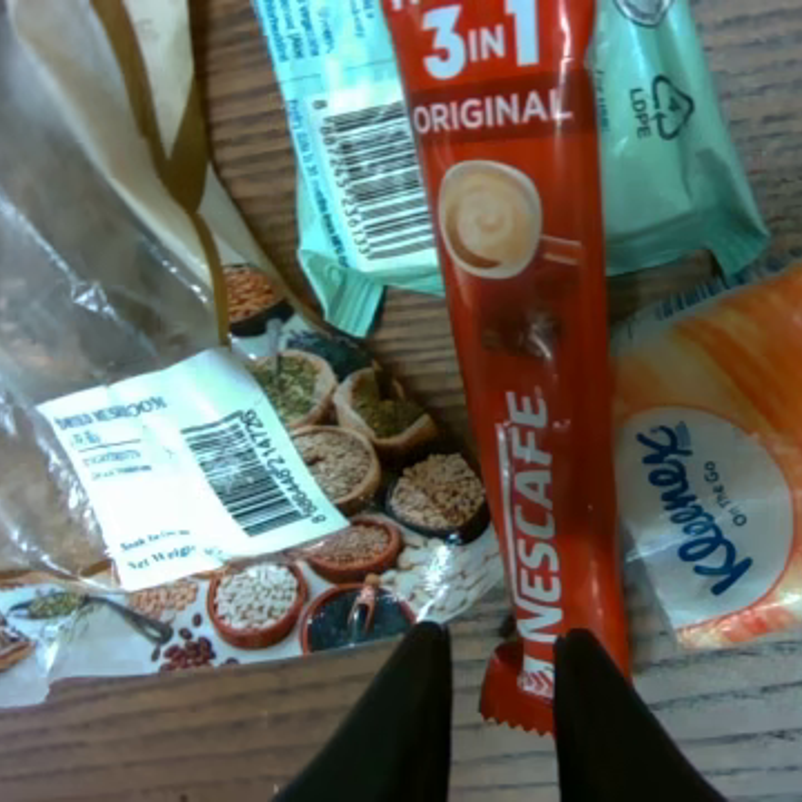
1. So if I just push forward from here, do I pass within 25 mm of the teal packet at x=678, y=197? Yes or no?
no
2. Project the fingertip-to-teal packet at x=678, y=197 vector onto the approach axis: how long is it?
approx. 45 mm
